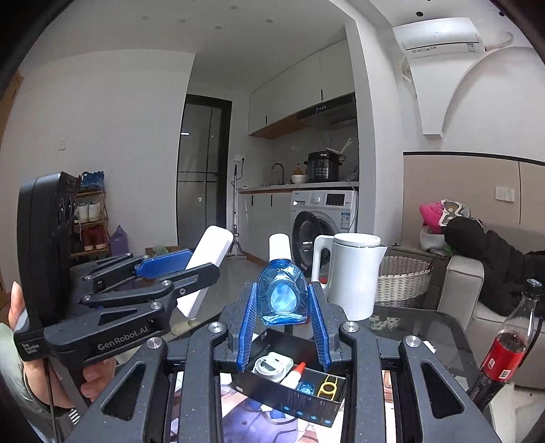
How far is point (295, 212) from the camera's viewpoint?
1662 mm

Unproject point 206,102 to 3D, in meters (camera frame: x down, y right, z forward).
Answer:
(-1.768, -1.001, 2.217)

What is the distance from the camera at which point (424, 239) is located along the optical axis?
3.638 feet

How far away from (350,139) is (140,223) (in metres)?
1.916

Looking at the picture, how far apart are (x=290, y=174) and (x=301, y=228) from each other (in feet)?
3.988

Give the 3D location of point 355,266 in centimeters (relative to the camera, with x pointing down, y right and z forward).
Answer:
(7.7, 18.5, 49.9)

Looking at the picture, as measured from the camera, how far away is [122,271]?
14.1cm

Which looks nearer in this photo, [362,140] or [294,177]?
[362,140]

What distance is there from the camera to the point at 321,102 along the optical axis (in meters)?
1.605

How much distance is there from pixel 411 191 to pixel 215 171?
2235 millimetres

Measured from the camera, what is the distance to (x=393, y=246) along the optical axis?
1254 mm

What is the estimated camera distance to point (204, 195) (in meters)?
2.470

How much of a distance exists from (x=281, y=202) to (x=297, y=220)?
44.3cm

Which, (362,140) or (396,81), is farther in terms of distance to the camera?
(396,81)

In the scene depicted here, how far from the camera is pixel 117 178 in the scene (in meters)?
1.322

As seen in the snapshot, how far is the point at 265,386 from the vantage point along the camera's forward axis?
0.777 feet

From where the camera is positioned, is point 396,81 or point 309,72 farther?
point 309,72

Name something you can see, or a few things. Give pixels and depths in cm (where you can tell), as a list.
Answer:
- glass table [419, 324]
- black box [300, 399]: 21.3 cm
- small blue bottle [282, 295]: 11.1 cm
- cola bottle [508, 348]
- white kettle [353, 273]: 50.4 cm
